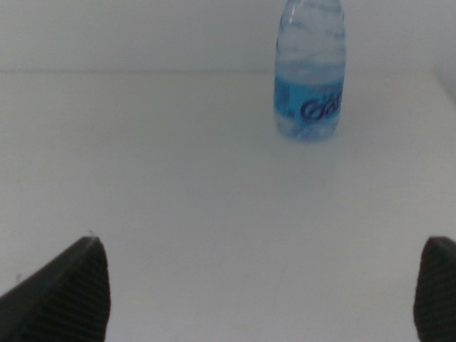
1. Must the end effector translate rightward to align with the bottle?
yes
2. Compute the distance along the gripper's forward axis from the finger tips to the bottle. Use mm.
about 341 millimetres
